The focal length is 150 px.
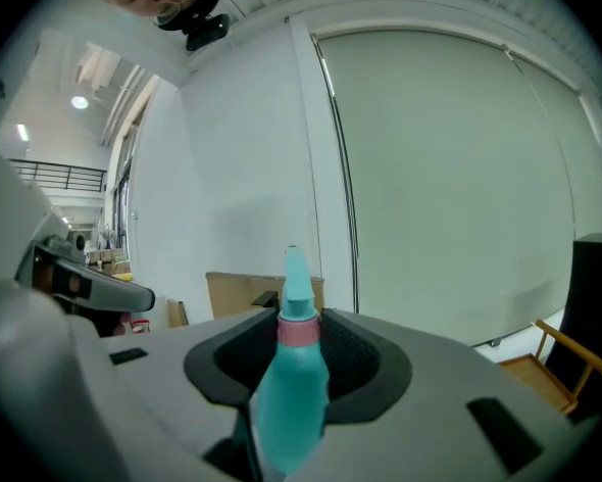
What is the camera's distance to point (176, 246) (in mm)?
819

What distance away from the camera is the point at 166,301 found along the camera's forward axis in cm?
87.0

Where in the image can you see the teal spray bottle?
(290,387)

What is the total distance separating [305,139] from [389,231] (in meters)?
0.489

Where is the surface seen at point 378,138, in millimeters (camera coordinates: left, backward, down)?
(-333, -549, -444)

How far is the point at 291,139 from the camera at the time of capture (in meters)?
0.541

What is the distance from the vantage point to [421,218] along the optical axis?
52.1 centimetres

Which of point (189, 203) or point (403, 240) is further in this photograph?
point (189, 203)

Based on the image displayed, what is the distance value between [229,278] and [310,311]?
64.4cm

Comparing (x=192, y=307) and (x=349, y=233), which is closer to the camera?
(x=349, y=233)

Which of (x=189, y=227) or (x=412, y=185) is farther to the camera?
(x=189, y=227)

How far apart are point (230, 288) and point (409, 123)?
110.2 centimetres

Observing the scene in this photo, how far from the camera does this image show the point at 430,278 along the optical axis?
52.2 cm

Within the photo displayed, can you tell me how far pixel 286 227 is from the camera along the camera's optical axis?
0.563 metres

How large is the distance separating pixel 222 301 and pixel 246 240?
13.08 inches

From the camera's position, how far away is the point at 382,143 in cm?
54.6

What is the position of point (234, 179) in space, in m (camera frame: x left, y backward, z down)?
(0.303, -0.637, -0.277)

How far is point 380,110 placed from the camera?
0.530 meters
